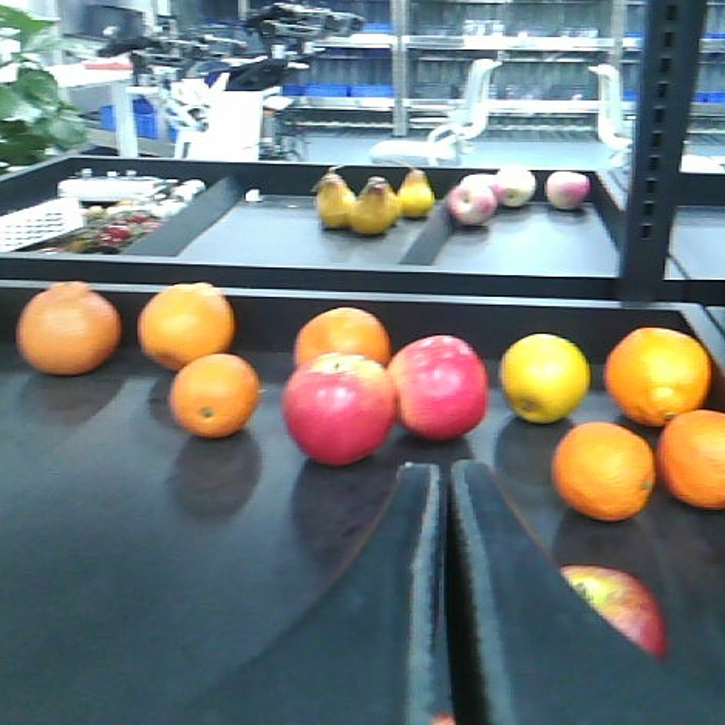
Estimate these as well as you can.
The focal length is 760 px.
[request] How wide does the hand have to open to take the lemon seen at <544, 373>?
[reply] around 0.3 feet
[request] How far off is the lemon seen at <544, 373> from the plant seen at <8, 113>?
[reply] around 6.5 feet
